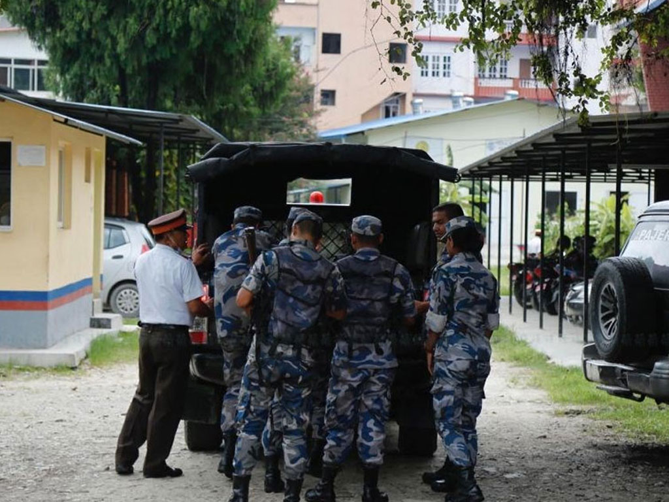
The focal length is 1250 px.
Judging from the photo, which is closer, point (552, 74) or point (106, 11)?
point (552, 74)

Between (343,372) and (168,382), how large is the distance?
1366mm

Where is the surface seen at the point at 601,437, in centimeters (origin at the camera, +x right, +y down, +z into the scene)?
(227, 159, 1065)

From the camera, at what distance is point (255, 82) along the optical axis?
2928 cm

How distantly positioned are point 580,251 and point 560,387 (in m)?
8.54

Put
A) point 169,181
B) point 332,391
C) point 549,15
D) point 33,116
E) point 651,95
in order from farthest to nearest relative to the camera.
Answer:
point 169,181
point 651,95
point 33,116
point 549,15
point 332,391

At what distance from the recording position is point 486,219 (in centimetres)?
3659

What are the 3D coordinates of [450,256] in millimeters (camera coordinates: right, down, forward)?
(758, 36, 8180)

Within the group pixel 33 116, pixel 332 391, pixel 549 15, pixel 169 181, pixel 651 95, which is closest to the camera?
pixel 332 391

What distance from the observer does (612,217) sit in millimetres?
26547

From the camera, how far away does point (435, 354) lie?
8062 millimetres

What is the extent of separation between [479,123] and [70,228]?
1421 inches

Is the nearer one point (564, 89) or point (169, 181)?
point (564, 89)

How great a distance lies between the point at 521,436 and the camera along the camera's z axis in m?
10.7

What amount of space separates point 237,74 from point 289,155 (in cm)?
1880

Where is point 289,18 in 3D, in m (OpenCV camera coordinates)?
(-2.29, -11.69, 62.97)

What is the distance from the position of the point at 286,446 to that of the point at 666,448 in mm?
4036

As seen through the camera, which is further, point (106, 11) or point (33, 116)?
point (106, 11)

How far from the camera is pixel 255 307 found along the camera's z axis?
763 cm

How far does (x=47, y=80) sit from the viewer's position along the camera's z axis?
1144 inches

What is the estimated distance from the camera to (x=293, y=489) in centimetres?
750

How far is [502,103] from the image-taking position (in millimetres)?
49062

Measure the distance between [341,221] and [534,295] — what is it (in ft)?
42.2
